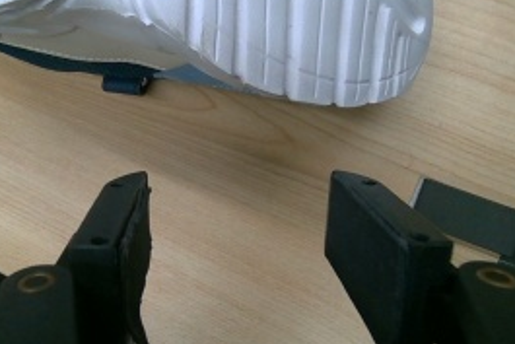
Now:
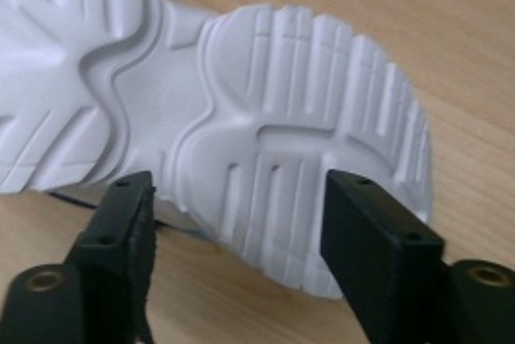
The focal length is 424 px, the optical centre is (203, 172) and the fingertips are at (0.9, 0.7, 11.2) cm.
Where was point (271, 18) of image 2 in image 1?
out of view
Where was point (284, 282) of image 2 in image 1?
[265, 88]
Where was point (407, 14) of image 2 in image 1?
out of view
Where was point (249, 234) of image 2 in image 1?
[219, 38]
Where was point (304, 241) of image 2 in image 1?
[281, 47]
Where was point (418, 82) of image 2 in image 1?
out of view
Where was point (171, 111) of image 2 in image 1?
out of view
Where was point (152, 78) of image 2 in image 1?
out of view
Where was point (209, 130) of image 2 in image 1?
out of view
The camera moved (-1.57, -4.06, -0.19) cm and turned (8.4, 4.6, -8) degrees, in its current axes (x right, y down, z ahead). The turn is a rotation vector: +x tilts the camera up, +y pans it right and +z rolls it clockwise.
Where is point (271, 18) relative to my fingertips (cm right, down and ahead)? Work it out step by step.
Same point in image 1: out of view, so can't triangulate
Depth ≈ 14.2 cm
Right of the camera = (x − centre x) × depth ÷ focal length = (271 − 203) × 14.2 ÷ 424 = 2.3 cm
Down from the camera = (y − centre y) × depth ÷ focal length = (18 − 172) × 14.2 ÷ 424 = -5.2 cm
Offset = (right, down, depth) − fingertips = (2.3, -5.2, 14.2) − (0.9, 0.7, 11.2) = (1.4, -5.9, 3.0) cm
Between the fingers? no
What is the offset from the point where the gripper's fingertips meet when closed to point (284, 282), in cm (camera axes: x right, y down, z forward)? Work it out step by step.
Same point in image 1: (265, 88)
Lens distortion: small
Without the rotation = (265, 88) rotated by (-8.4, -4.6, 8) degrees = (236, 158)
Shift in y = 158 − 282 = -124 px
Pixels from centre = 158 − 172 = -14 px
Depth = (focal length × move down − pixels from centre × move ahead) ÷ shift = (424 × (-4.06) − (-14) × (-0.19)) ÷ (-124) = (-1721.44 − 2.66) ÷ (-124) = -1724.1 ÷ (-124) = 13.9 cm
Right of the camera = (x − centre x) × depth ÷ focal length = (284 − 203) × 13.9 ÷ 424 = 2.7 cm
Down from the camera = (y − centre y) × depth ÷ focal length = (282 − 172) × 13.9 ÷ 424 = 3.6 cm
Offset = (right, down, depth) − fingertips = (2.7, 3.6, 13.9) − (0.9, 0.7, 11.2) = (1.8, 2.9, 2.7) cm
Between the fingers? no
